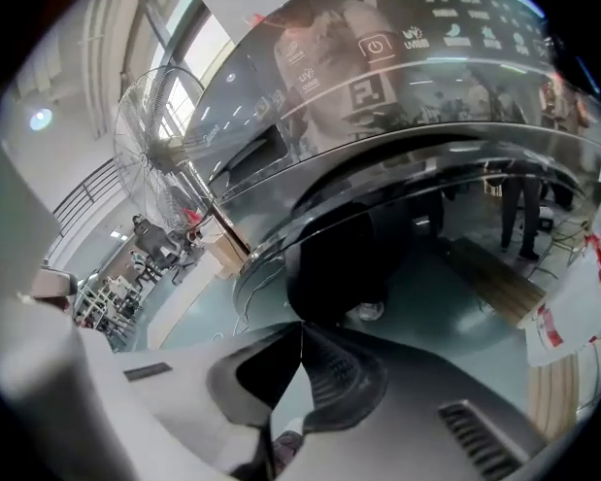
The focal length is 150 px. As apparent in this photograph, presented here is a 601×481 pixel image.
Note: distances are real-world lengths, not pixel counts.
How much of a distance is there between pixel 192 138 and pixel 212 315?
1.40 m

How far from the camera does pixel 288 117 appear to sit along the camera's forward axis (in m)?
0.10

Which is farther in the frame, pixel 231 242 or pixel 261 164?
pixel 231 242

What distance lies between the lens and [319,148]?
4.23 inches

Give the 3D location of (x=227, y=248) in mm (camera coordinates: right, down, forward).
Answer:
(-534, 54, 1016)

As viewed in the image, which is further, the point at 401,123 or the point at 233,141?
the point at 233,141

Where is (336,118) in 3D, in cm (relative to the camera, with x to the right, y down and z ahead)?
(2.5, -8.7, 8.6)

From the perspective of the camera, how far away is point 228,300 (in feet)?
3.82

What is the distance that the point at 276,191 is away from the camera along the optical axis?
0.535 ft

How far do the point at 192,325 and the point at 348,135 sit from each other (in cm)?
174.2

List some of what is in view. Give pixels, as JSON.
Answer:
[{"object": "door", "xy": [343, 256]}]

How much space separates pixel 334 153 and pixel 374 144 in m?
0.03

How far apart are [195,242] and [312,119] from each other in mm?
3149

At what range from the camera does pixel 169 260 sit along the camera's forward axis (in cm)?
186.6

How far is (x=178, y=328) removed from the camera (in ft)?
3.82

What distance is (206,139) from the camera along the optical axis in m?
0.15

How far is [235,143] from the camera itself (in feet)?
0.45

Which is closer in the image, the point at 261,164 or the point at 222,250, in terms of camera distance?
the point at 261,164
